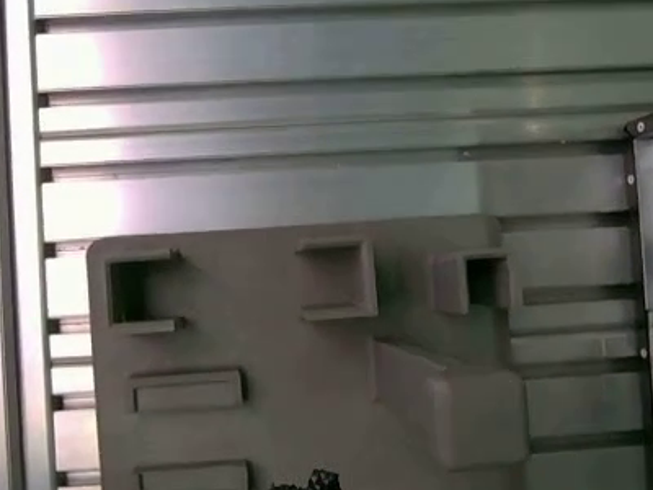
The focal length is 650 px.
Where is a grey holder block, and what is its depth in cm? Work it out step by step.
Pixel: (474, 276)
Edges: (430, 286), (511, 276)
Apparent size = √((511 - 430)² + (286 - 276)²) = 82 px
Actual size ≈ 4.1 cm
Distance = focal length × actual size / apparent size = 650 × 4.1 / 82 = 32.5 cm
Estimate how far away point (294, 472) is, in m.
0.33
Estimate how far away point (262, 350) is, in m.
0.33
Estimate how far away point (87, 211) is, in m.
0.34
